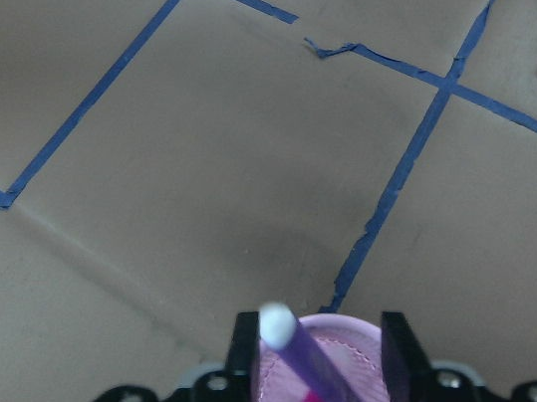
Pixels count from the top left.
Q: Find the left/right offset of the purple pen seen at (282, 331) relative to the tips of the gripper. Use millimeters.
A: left: 15
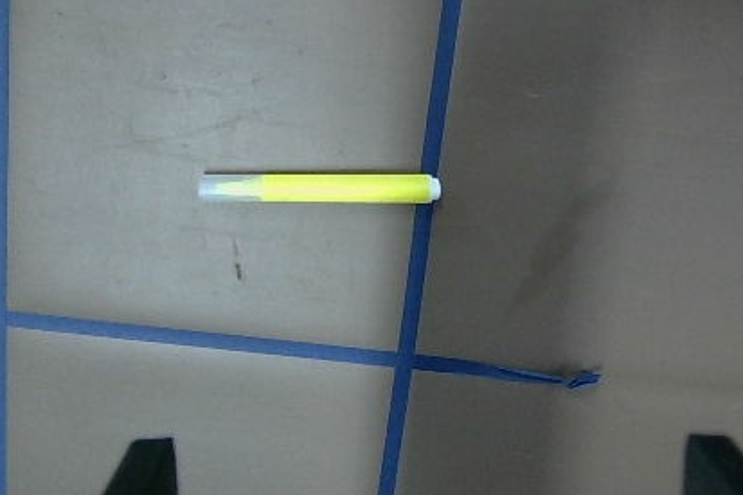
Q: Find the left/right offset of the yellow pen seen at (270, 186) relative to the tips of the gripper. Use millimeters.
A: left: 68
